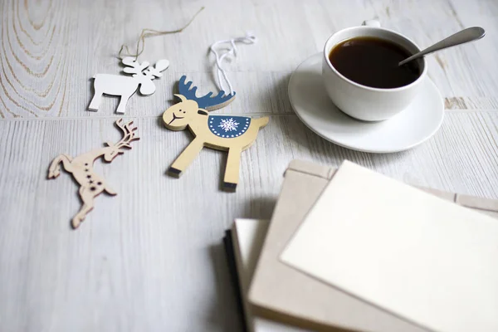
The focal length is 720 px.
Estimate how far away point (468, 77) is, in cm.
74.9
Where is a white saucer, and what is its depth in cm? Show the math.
Position in the image: (362, 130)
Opposite edges: (289, 97), (436, 130)
Span in the image = √((436 − 289)² + (130 − 97)²) = 151 px
Physical span ≈ 13.9 cm
Depth = focal length × physical span / span in the image = 720 × 13.9 / 151 = 66.3 cm
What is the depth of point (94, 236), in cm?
58.4
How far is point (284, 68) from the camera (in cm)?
73.5
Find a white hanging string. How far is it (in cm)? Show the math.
Position in the image: (228, 52)
Opposite edges: (219, 87), (248, 31)
Span in the image = √((248 − 219)² + (87 − 31)²) = 63 px
Physical span ≈ 6.6 cm
Depth = focal length × physical span / span in the image = 720 × 6.6 / 63 = 75.4 cm
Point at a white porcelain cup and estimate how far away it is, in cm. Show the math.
Position in the image: (364, 94)
Opposite edges: (342, 30), (390, 116)
Span in the image = √((390 − 342)² + (116 − 30)²) = 98 px
Physical span ≈ 8.7 cm
Depth = focal length × physical span / span in the image = 720 × 8.7 / 98 = 63.9 cm
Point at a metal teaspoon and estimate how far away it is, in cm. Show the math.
Position in the image: (450, 42)
Opposite edges: (397, 64), (483, 29)
Span in the image = √((483 − 397)² + (64 − 29)²) = 93 px
Physical span ≈ 8.3 cm
Depth = focal length × physical span / span in the image = 720 × 8.3 / 93 = 64.3 cm
